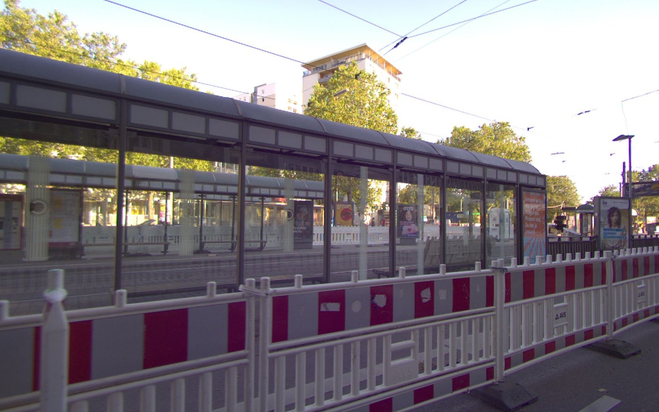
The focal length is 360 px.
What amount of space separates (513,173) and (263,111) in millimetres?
6395

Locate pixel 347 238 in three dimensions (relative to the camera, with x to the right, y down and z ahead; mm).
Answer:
(934, 1635, 19160)

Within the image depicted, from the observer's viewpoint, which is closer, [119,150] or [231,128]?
[119,150]

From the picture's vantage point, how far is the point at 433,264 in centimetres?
715

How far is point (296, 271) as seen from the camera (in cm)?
1046

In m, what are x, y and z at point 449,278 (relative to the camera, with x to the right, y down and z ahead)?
(2.74, 1.60, 8.32)

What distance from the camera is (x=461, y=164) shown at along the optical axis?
7.52 meters

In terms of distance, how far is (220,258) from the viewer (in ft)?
41.4

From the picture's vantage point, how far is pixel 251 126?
4.78 m

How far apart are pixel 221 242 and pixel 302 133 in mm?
10942

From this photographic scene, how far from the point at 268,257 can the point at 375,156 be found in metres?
8.44

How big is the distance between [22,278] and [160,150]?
5792 millimetres

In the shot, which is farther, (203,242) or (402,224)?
(402,224)

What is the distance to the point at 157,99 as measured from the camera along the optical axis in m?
4.12

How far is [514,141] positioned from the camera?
210 feet

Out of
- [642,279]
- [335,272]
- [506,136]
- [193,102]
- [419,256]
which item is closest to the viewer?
[193,102]

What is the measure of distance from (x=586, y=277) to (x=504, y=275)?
470cm

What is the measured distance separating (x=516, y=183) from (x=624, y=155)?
727 cm

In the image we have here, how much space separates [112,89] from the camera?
387 centimetres

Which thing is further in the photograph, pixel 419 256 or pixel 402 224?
pixel 402 224

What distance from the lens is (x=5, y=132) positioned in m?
4.55

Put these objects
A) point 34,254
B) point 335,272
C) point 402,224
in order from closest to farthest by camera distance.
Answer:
point 34,254 → point 335,272 → point 402,224

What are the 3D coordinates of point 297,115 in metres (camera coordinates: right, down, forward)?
(-0.48, -1.31, 5.49)
